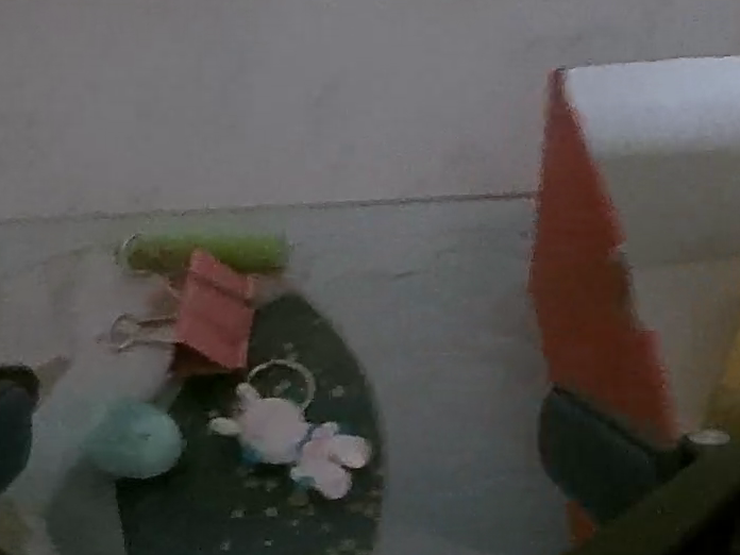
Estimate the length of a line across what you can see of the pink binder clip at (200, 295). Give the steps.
Actual span: about 4.6 cm
Opposite edges: (172, 363), (216, 259)
Span in the image = sqrt((216 - 172)^2 + (363 - 259)^2) = 113 px
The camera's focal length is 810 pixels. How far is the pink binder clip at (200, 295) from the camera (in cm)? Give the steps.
Depth = focal length * actual span / span in the image = 810 * 4.6 / 113 = 33.0 cm
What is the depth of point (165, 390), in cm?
30.1
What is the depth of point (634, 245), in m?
0.296
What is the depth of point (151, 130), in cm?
42.7
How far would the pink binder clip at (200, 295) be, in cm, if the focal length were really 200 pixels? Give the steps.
Depth = focal length * actual span / span in the image = 200 * 4.6 / 113 = 8.1 cm
